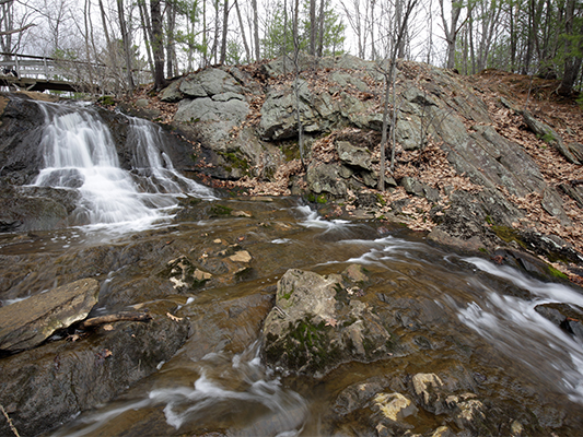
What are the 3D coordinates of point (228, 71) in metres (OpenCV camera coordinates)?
(-3.48, -7.99, 14.49)

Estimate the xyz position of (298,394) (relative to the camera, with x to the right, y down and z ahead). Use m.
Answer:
(0.06, 1.89, 2.90)

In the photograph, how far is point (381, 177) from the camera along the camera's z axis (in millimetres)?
8820

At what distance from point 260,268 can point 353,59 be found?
1433 centimetres

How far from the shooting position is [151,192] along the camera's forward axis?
9067 mm

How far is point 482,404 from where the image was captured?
104 inches

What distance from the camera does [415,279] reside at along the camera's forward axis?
4.99 meters

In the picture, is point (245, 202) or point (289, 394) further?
point (245, 202)

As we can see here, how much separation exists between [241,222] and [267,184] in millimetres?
4272

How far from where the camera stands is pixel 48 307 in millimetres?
3084

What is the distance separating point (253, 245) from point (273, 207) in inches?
128

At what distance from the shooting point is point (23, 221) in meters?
6.07

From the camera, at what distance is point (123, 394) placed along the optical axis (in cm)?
269

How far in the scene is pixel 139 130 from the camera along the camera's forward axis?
35.7ft

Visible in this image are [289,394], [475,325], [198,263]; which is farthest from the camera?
[198,263]

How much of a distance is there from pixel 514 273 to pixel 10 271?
30.0ft

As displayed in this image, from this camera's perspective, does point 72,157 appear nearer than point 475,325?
No

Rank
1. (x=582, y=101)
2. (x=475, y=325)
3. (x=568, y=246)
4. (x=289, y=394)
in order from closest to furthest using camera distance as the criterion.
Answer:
(x=289, y=394)
(x=475, y=325)
(x=568, y=246)
(x=582, y=101)

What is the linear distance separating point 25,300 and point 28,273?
127 cm

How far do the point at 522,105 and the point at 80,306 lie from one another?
1783 cm

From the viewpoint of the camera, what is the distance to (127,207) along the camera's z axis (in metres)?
7.69

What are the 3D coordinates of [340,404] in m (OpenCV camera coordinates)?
(0.48, 1.84, 2.70)

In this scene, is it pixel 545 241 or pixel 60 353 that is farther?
pixel 545 241
